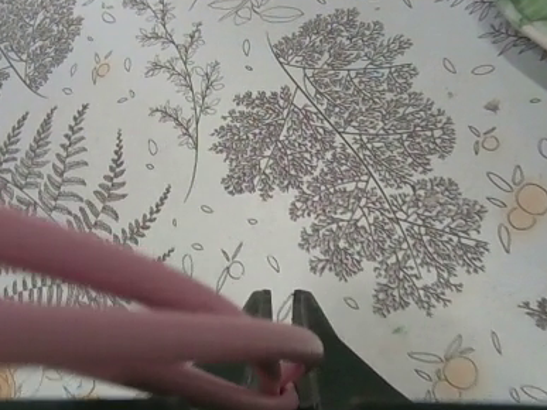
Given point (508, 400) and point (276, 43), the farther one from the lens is point (276, 43).
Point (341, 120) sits 0.213 m from the camera.
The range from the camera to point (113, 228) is 0.236 m.
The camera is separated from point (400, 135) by 0.202 m.
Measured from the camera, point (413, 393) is 0.167 m away.
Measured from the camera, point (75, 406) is 0.034 m away.
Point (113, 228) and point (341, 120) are 0.105 m apart.
